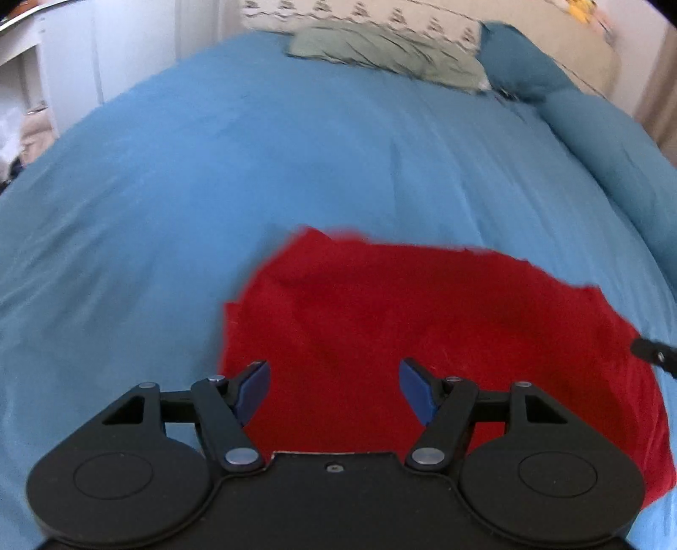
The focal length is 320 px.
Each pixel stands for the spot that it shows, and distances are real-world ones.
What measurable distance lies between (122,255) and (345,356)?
212 mm

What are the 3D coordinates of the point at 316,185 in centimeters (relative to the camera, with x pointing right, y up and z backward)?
(-2.2, 11.8, -33.1)

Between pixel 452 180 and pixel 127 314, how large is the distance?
0.410 meters

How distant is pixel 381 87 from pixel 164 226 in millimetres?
627

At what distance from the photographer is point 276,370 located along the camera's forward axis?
0.652ft

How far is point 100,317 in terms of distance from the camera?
0.195 m

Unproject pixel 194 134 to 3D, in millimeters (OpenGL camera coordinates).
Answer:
(-197, 220, -366)

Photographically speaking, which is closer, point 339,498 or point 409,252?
point 339,498

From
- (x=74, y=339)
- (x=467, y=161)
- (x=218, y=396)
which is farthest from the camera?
(x=467, y=161)

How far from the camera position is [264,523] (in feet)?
0.139

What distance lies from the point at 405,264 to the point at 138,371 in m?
0.229

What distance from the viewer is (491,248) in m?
0.318

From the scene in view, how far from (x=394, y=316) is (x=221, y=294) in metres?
0.134

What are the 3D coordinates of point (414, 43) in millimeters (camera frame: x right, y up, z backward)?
(246, 782, -737)

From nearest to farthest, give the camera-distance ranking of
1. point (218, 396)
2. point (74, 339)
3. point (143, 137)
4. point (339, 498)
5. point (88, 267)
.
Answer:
point (339, 498), point (218, 396), point (74, 339), point (88, 267), point (143, 137)

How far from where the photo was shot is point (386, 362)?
8.43 inches

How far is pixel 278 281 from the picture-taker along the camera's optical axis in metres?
0.244

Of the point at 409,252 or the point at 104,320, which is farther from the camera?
the point at 409,252

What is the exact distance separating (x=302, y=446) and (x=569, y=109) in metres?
1.097

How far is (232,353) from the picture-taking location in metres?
0.200

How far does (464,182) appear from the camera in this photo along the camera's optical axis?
399 mm

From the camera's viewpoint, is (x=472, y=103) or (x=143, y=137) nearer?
(x=143, y=137)

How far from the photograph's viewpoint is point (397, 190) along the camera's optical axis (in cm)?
35.3
